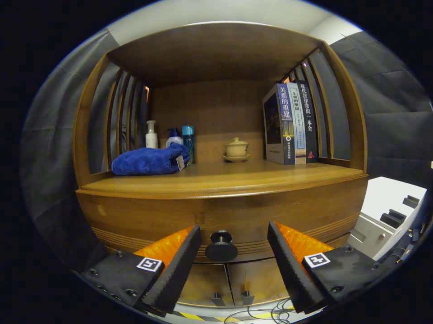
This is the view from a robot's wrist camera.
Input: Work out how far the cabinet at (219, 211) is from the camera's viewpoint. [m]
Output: It's 0.182 m away.
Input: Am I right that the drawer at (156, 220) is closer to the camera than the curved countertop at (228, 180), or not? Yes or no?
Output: Yes
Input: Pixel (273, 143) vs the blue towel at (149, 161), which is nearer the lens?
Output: I'd say the blue towel at (149, 161).
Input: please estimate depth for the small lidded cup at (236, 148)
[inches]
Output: Its depth is about 17.8 in.
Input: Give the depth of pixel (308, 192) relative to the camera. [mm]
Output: 175 mm, roughly.
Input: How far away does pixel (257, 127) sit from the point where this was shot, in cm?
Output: 54.6 cm.
